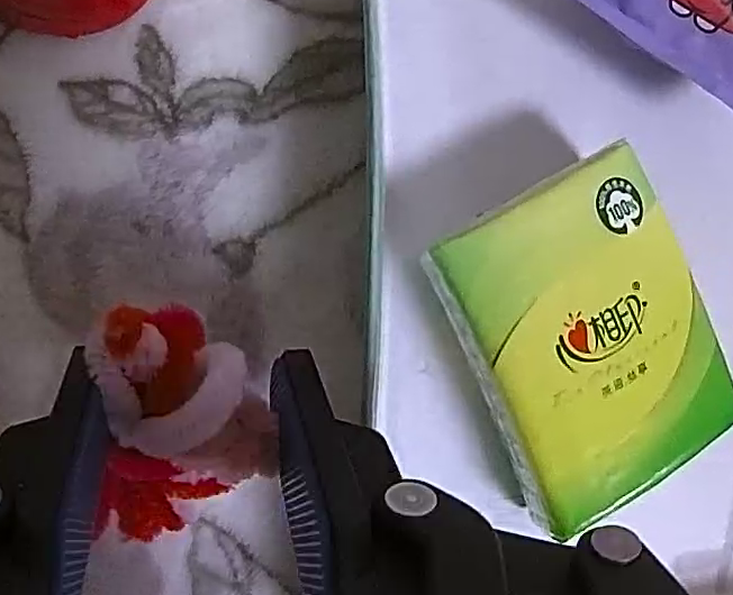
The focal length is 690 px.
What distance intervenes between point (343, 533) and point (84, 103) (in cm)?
11.9

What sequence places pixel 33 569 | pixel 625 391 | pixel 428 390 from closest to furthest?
pixel 33 569 → pixel 625 391 → pixel 428 390

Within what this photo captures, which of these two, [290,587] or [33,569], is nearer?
[33,569]

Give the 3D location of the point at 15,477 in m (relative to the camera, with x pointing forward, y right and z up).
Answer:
(0.079, -0.043, -0.025)

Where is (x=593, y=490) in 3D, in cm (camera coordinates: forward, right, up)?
(12.4, 4.4, -3.7)

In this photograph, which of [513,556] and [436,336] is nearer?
[513,556]

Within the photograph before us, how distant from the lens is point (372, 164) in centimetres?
12.9

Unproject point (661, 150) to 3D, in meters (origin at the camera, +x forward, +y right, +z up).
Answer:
(0.155, 0.073, 0.032)

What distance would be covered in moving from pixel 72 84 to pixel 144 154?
0.087 ft

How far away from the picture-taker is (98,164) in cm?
14.8

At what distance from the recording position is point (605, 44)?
15.6 cm

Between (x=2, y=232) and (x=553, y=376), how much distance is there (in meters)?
0.124

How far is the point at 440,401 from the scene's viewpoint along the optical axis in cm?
14.8

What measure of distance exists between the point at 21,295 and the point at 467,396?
0.102m

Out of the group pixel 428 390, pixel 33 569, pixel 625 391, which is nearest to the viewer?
pixel 33 569

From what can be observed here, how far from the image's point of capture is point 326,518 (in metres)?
0.084

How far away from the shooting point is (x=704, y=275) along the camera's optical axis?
0.505 feet

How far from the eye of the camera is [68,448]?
0.085m

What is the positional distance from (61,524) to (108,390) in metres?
0.030

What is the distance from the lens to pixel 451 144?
151 millimetres

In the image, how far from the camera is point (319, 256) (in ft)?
0.492

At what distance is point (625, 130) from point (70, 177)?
0.132m
